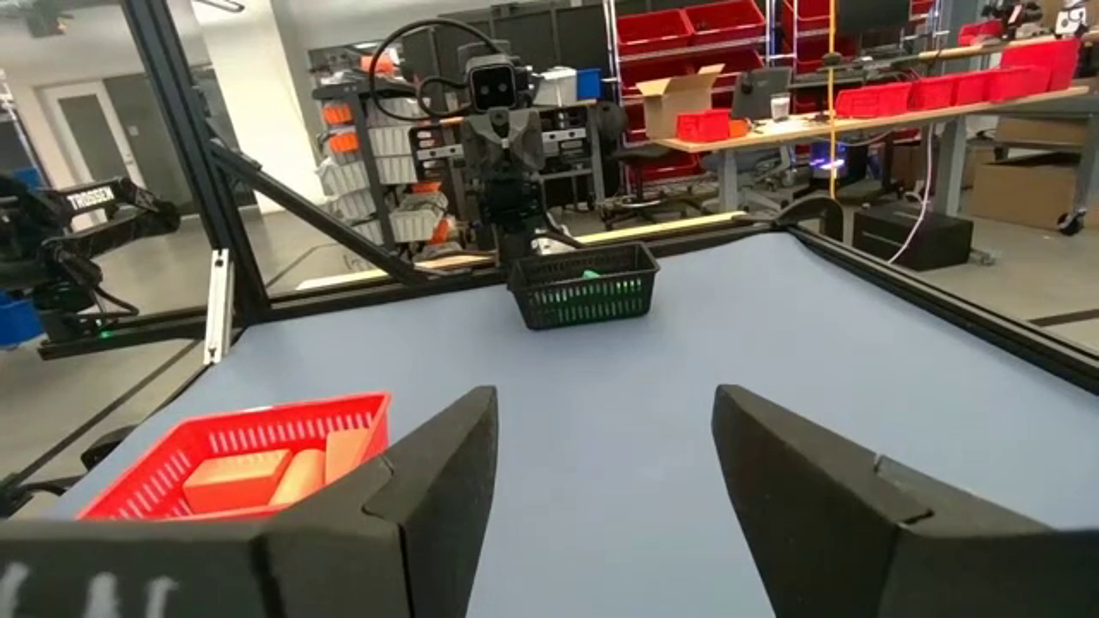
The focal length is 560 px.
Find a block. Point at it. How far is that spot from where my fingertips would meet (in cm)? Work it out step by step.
Where the fingertips would meet: at (605, 406), depth ≈ 10.9 cm
Block: at (230, 483), depth ≈ 33.7 cm
Forward = object depth - fingertip depth = 33.7 - 10.9 = 22.8 cm
Right of the fingertips ≈ -20.6 cm
Down from the fingertips ≈ 8.6 cm
Straight-line distance = √(forward² + right² + down²) = √(22.8² + (-20.6)² + 8.6²) = 31.9 cm
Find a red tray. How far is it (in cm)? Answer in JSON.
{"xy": [292, 426], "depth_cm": 36.9}
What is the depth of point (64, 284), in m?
0.672
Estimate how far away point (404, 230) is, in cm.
277.5
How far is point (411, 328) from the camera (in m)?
0.614
